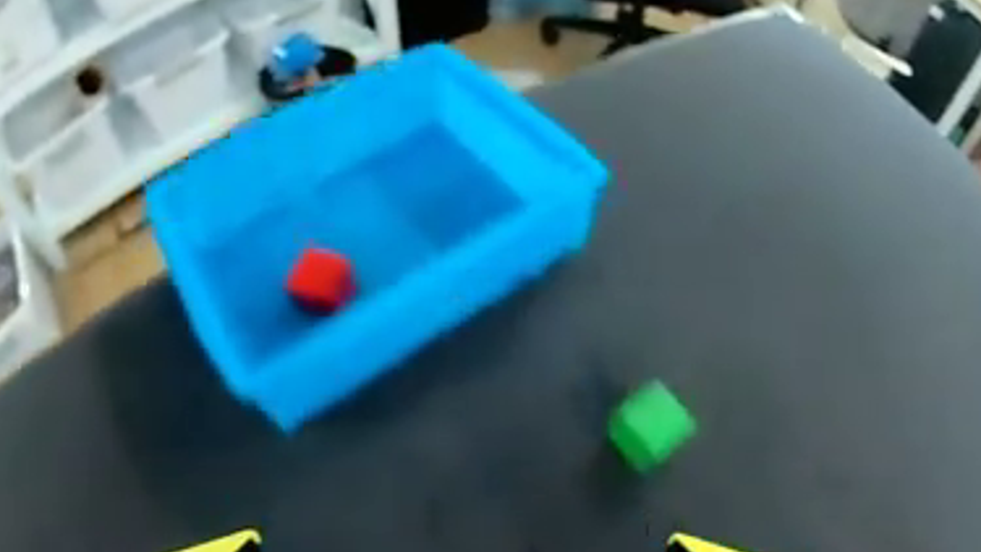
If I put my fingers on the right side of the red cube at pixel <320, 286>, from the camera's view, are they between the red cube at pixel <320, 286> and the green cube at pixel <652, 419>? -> yes
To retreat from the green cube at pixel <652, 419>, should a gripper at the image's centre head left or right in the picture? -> left
